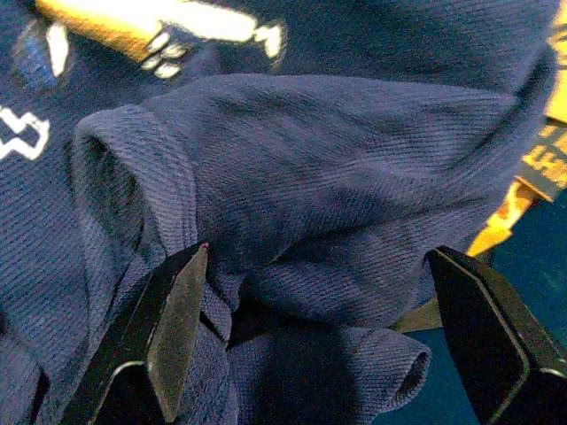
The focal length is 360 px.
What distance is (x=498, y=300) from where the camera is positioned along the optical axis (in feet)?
0.264

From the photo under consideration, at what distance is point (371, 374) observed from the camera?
0.124m

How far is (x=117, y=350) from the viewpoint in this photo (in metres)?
0.069

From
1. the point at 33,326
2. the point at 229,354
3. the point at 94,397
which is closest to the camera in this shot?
the point at 94,397

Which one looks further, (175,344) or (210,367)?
(210,367)

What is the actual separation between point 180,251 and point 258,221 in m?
0.025

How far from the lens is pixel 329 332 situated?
129mm

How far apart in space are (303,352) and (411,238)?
0.060m

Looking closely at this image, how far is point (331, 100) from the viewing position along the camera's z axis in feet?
0.360

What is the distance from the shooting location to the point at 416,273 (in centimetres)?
10.9

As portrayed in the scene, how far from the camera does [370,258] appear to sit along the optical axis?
110 millimetres

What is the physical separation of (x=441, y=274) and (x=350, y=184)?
0.117ft

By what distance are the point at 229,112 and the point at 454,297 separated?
79 millimetres

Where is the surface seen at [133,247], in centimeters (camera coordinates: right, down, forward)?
(-4.4, 1.1, 10.4)

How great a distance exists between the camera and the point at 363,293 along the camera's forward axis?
11.2cm

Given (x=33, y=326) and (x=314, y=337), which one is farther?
(x=314, y=337)

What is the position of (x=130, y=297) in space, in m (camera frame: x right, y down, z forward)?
(-0.037, 0.021, 0.086)

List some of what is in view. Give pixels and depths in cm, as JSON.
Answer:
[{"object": "navy garment", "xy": [337, 177], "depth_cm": 10.6}]
